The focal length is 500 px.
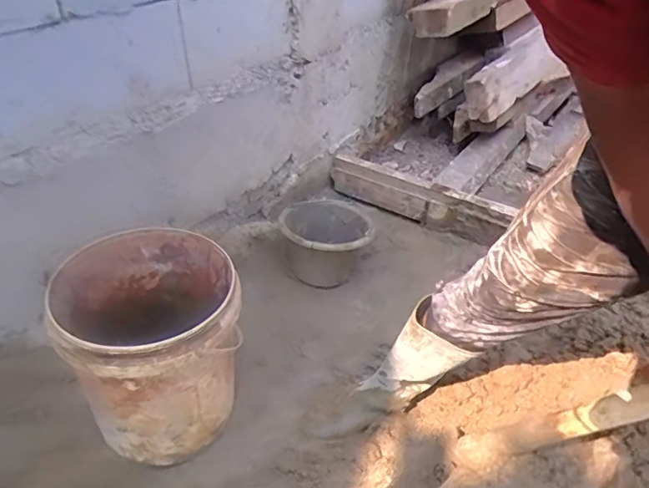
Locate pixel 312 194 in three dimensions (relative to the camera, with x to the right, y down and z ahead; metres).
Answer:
(-0.040, -0.163, 1.643)

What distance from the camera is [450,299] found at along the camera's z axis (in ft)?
2.647

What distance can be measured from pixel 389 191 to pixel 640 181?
1.151m

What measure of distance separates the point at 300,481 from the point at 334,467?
0.227 ft

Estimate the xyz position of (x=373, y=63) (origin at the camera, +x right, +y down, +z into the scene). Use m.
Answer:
(0.166, -0.613, 1.694)

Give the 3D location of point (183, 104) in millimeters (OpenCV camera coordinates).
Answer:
(-330, -324, 1165)

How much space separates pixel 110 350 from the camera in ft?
2.372

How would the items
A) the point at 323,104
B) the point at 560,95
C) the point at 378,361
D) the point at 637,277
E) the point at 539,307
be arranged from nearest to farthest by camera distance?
the point at 637,277, the point at 539,307, the point at 378,361, the point at 323,104, the point at 560,95

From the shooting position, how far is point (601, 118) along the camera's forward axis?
419 mm

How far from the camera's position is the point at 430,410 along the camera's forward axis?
98.5 cm

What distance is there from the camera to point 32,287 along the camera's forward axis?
1054mm

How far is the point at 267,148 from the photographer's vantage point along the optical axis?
142.7 cm

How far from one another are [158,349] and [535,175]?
4.980 feet

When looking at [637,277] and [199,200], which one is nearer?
[637,277]

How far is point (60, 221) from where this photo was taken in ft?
3.435

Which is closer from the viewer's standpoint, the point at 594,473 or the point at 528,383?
the point at 594,473

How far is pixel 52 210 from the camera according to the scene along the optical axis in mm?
1013

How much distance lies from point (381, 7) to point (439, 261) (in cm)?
86.9

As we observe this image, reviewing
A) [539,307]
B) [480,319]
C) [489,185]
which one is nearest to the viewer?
[539,307]

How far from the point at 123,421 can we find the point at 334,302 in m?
0.625

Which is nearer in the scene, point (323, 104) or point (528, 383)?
point (528, 383)

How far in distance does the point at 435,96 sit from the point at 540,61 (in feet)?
1.527

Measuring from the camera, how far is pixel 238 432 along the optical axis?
0.989 meters
